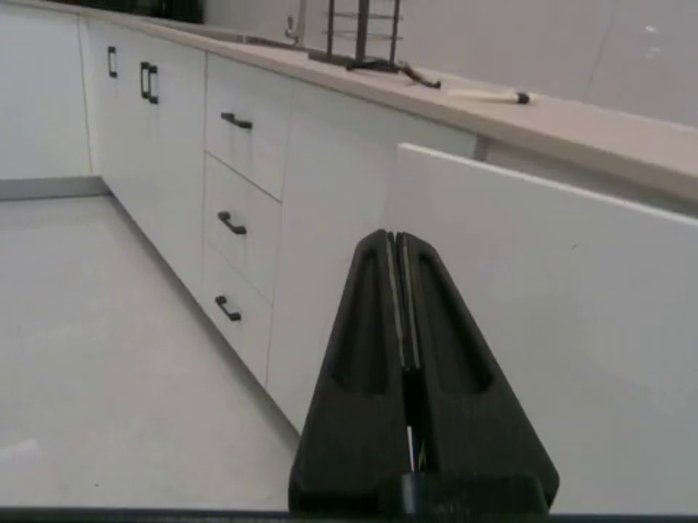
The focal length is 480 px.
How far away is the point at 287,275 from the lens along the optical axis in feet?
2.61

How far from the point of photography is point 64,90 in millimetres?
1799

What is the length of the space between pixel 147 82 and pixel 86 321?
0.68m

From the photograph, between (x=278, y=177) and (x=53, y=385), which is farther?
(x=53, y=385)

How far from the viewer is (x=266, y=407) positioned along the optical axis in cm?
107.5

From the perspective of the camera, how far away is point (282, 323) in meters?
0.83

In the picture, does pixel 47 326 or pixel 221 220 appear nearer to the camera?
pixel 221 220

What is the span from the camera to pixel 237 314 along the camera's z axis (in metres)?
0.98

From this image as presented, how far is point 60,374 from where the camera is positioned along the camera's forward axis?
1.10 m

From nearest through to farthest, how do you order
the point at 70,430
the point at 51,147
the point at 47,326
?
the point at 70,430 < the point at 47,326 < the point at 51,147

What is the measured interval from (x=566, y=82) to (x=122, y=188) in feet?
4.83

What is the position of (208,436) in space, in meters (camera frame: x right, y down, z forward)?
(-0.291, 0.365, 0.989)

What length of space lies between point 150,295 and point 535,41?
1.23 meters

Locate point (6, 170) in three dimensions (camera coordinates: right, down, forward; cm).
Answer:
(-131.4, -34.9, 182.9)

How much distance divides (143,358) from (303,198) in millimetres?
717

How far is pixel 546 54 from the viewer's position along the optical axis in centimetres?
98.2

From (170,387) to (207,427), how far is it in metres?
0.16

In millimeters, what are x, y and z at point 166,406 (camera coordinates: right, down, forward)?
(-401, 320, 1049)

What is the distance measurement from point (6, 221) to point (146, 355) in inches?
41.22

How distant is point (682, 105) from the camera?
797 millimetres

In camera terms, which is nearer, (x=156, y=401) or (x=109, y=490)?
(x=109, y=490)

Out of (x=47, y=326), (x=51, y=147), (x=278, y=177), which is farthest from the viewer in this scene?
(x=51, y=147)

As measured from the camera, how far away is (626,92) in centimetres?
86.5
